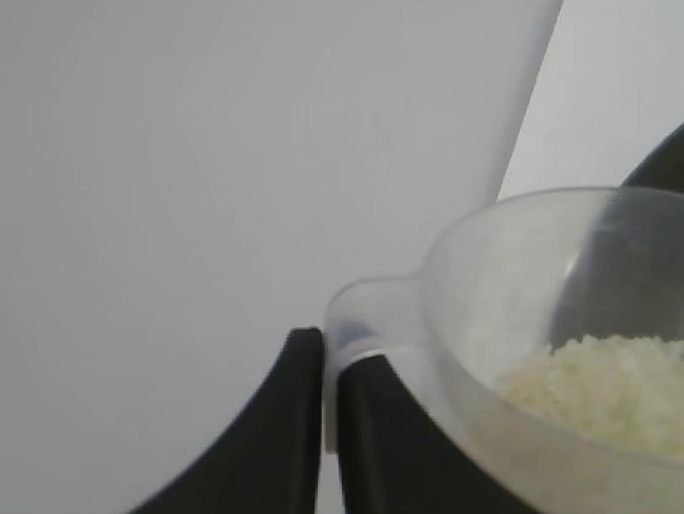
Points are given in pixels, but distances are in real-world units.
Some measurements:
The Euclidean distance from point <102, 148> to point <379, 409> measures 32.6 centimeters.
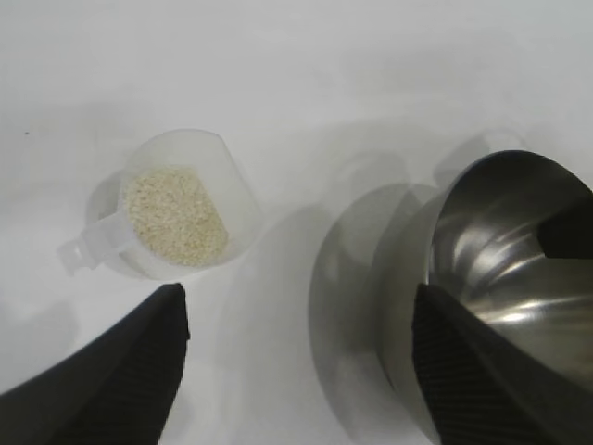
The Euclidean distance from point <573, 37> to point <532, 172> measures 37.2 centimeters.
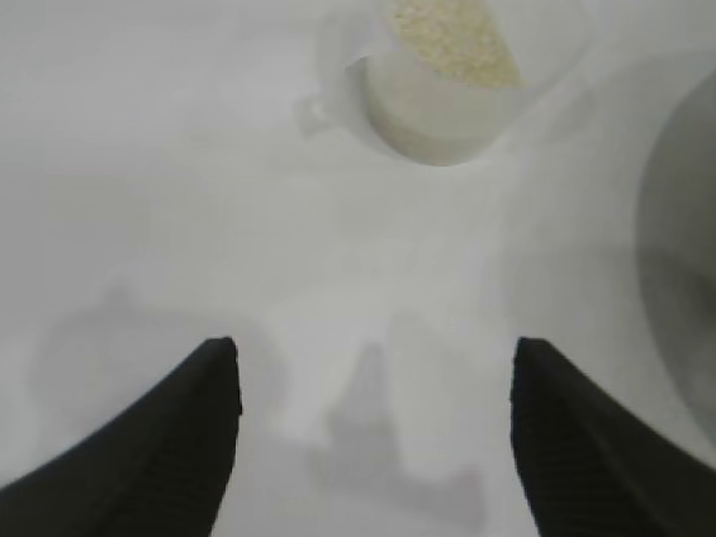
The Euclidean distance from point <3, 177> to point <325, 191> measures 12.0 centimeters.
